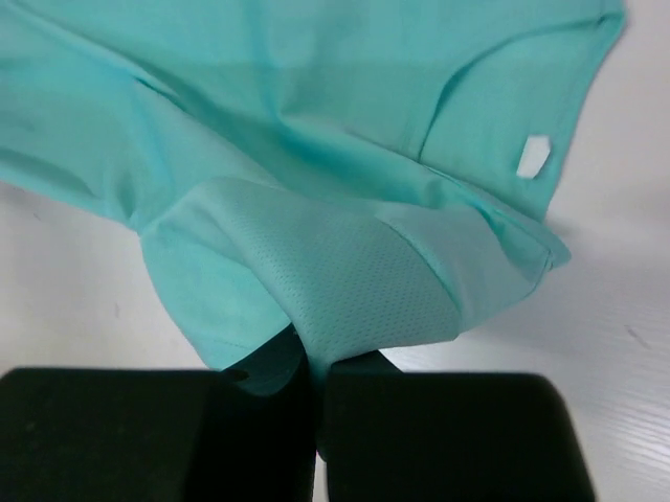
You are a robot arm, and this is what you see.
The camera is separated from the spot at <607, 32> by 23.3 centimetres.
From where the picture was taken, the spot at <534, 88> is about 24.6 centimetres away.
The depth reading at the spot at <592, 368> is 25.5 centimetres.
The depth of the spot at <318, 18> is 28.7 centimetres.
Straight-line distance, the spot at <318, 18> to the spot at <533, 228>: 20.4 centimetres.
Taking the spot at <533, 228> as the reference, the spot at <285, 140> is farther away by 6.2 centimetres.
